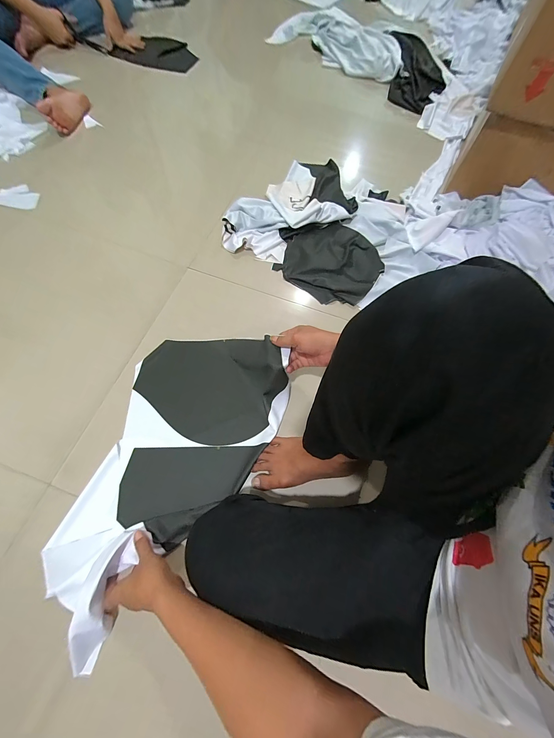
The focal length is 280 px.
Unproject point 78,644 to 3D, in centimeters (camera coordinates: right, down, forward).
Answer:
(-32.0, 44.4, 45.1)

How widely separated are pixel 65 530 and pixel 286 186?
1.04 metres

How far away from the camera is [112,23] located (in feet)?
3.38

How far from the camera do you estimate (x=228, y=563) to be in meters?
0.38

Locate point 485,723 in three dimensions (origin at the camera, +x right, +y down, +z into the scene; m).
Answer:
(0.244, 0.416, 0.316)

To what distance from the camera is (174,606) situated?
365 mm

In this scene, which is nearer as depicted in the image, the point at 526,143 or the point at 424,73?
the point at 526,143

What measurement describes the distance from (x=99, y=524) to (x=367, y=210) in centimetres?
100.4

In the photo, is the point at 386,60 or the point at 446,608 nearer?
the point at 446,608

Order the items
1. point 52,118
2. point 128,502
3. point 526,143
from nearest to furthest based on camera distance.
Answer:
point 128,502
point 526,143
point 52,118

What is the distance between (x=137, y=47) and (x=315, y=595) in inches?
69.41

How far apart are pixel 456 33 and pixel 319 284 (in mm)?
1500

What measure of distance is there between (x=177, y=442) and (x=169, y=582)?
258 millimetres

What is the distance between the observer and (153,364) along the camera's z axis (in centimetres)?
66.1

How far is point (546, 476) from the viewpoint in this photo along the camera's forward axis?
226mm

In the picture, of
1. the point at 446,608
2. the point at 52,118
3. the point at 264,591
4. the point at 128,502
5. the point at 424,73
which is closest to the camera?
the point at 446,608

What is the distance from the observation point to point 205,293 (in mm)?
744

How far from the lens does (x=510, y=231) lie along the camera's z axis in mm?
751

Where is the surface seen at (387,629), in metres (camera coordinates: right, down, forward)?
(0.135, 0.319, 0.335)

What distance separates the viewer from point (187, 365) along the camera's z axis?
26.16 inches

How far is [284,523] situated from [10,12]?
5.846 ft

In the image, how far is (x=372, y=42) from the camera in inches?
43.97

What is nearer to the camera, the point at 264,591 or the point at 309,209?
the point at 264,591
